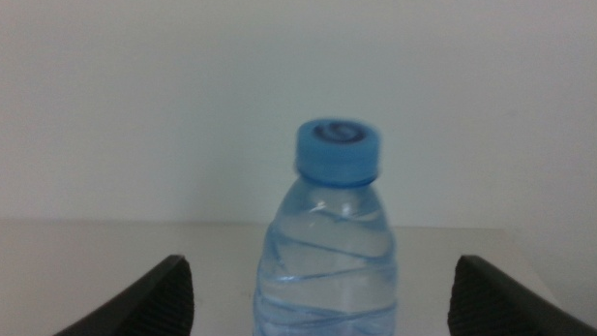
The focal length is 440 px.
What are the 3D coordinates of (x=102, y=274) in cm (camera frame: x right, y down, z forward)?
(-14.6, 7.9, 32.8)

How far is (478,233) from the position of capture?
1.333ft

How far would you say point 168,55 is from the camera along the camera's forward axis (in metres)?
0.329

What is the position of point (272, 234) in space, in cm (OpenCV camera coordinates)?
(-2.3, 5.9, 38.4)

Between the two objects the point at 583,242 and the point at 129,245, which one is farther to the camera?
the point at 583,242

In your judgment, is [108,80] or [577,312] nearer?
[108,80]

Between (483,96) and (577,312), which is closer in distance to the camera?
(483,96)

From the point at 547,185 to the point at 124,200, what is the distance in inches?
14.84

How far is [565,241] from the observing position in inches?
16.85

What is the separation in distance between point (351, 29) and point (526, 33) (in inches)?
5.23

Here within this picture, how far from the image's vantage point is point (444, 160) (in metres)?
0.380

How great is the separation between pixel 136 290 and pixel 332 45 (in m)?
0.271

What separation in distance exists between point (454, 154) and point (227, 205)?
0.203m

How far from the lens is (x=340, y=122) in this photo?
1.181 feet

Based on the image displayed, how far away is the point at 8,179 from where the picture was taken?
37.2cm

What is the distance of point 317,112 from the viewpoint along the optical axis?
0.355 metres

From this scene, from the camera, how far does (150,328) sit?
0.298ft
